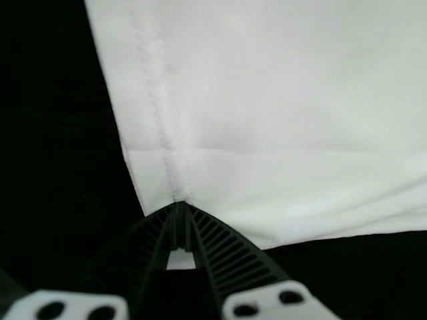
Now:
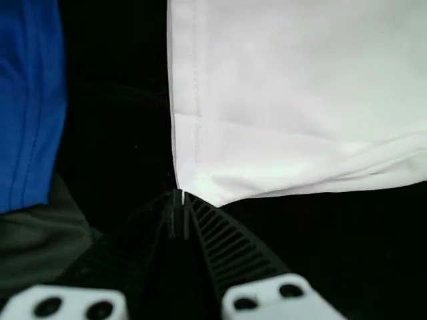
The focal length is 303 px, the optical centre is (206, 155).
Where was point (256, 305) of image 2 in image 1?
on the gripper
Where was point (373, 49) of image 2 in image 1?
out of view
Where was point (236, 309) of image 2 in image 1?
on the gripper
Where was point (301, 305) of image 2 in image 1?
on the gripper
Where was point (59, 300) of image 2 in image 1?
on the gripper
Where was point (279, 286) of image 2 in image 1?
on the gripper
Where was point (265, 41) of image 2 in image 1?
out of view
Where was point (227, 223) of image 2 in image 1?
on the gripper
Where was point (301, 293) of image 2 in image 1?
on the gripper
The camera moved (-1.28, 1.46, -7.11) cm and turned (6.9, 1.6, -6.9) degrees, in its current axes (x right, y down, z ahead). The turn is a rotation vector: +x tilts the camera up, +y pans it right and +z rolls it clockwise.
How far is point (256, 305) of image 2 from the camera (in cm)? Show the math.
Same point in image 1: it moves with the camera, so can't triangulate
Estimated depth: about 7.4 cm
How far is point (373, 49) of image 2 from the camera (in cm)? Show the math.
Same point in image 1: out of view, so can't triangulate
Estimated depth: about 17.2 cm
